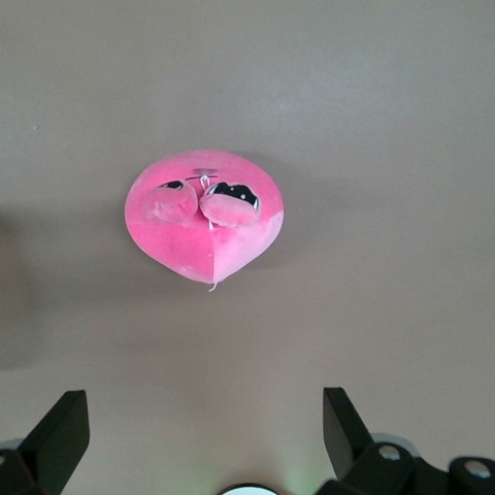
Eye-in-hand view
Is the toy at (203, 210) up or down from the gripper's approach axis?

up

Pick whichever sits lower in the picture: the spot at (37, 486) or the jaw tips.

the spot at (37, 486)

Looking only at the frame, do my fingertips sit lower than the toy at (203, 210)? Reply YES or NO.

YES

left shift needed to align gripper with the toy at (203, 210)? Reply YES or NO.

YES

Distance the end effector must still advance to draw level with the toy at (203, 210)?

roughly 21.5 centimetres

